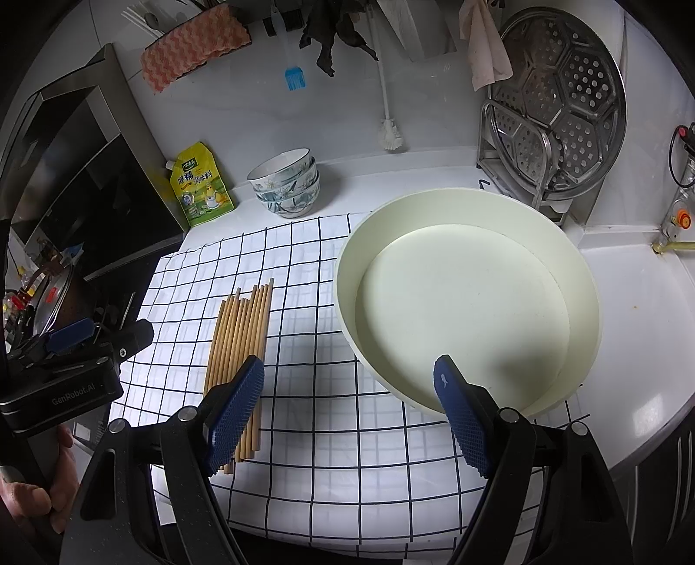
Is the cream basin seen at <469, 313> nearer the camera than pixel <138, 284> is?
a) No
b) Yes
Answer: b
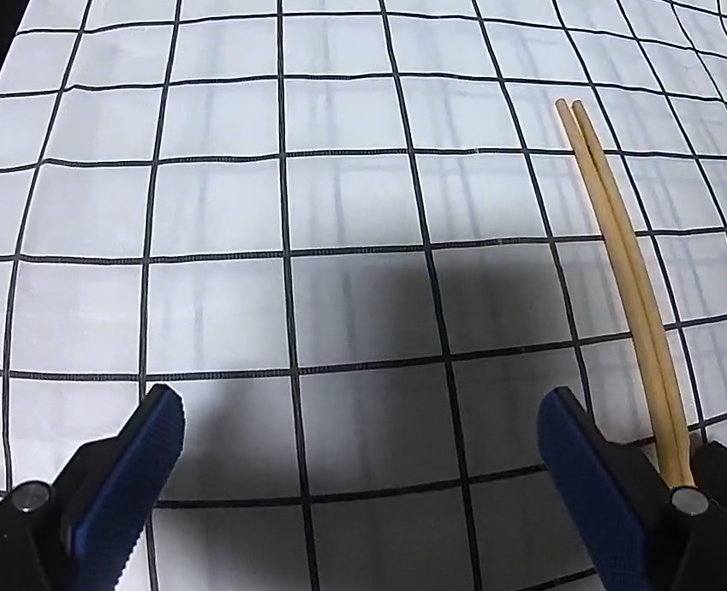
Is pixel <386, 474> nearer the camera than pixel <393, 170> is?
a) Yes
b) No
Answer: a
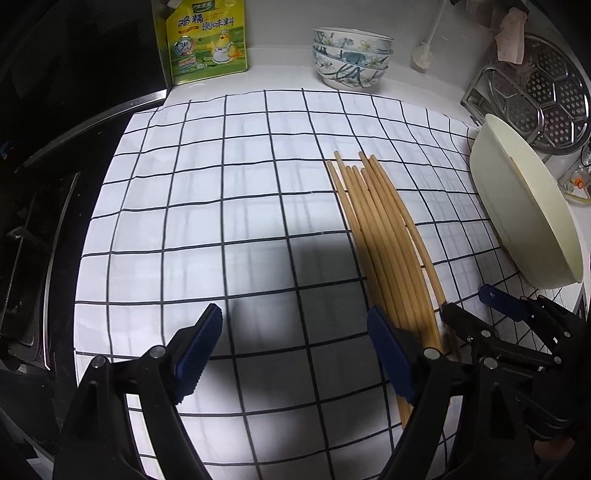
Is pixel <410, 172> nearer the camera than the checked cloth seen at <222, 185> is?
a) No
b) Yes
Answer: a
